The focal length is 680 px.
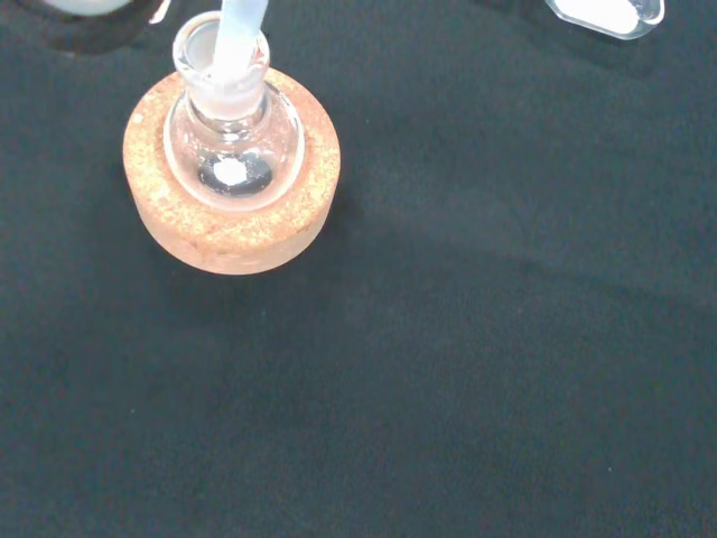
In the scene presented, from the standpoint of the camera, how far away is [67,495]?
229 millimetres

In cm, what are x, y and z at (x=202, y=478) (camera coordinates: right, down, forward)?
(-5.5, 7.2, 23.8)

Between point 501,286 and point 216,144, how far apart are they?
12.8cm

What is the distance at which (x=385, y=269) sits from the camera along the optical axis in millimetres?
277

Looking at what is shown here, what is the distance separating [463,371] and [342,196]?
87 mm

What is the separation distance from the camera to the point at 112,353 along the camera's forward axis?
0.809ft

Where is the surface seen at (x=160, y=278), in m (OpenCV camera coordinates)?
(-0.076, 0.003, 0.259)

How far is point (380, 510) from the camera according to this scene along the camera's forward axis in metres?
0.245

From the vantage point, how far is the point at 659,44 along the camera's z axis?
346 millimetres

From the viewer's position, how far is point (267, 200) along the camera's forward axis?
0.247 meters

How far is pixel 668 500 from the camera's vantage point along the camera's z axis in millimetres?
266

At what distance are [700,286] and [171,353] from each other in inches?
8.84

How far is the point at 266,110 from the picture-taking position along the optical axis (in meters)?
0.226

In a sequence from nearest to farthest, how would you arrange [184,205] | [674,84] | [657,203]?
[184,205]
[657,203]
[674,84]

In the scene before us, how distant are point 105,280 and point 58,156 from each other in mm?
55

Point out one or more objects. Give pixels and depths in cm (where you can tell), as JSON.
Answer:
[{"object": "cork ring", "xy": [230, 230]}, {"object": "pale stem", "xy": [240, 34], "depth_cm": 18.9}, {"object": "flask", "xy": [233, 139], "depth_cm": 23.3}]

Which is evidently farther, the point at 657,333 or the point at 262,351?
the point at 657,333

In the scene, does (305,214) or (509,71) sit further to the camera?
(509,71)
